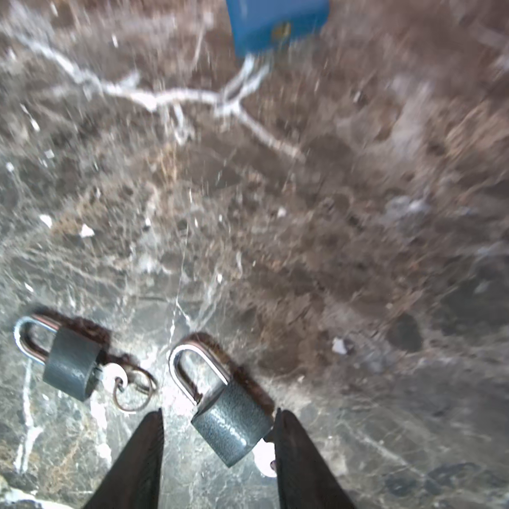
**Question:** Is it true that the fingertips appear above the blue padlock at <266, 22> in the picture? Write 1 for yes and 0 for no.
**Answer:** 0.

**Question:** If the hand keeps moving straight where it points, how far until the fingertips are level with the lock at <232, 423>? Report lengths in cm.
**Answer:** Around 2.9 cm to go.

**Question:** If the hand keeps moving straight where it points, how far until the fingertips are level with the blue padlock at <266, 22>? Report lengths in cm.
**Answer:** Around 10.1 cm to go.

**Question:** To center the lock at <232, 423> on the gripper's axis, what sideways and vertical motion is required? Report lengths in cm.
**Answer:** It's 0.9 cm right and 3.9 cm down in the gripper's frame.

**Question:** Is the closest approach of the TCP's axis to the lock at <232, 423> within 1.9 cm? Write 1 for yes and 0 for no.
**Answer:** 0

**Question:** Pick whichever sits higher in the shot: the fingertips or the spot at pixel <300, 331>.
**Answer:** In the shot, the spot at pixel <300, 331> appears higher than the fingertips.

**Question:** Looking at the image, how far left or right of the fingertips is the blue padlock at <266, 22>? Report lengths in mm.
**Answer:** 25 mm right or so.

